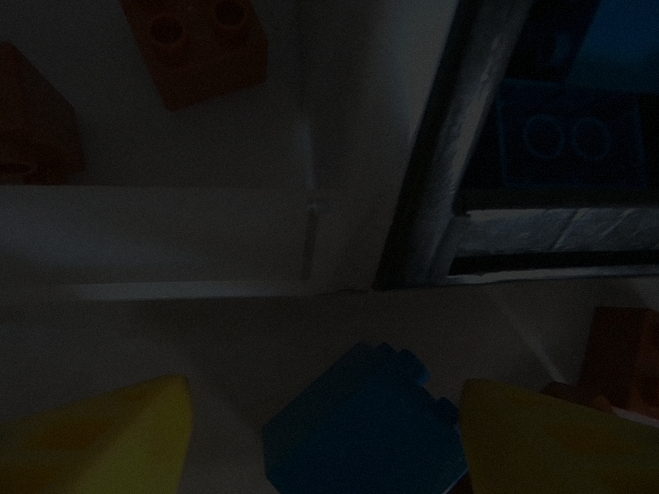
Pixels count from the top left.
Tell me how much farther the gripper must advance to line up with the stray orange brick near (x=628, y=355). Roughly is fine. 1 in more.
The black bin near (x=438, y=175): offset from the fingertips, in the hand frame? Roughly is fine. I'd say 1 in to the right, 2 in up and 0 in forward.
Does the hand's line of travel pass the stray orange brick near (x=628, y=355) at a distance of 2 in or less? no
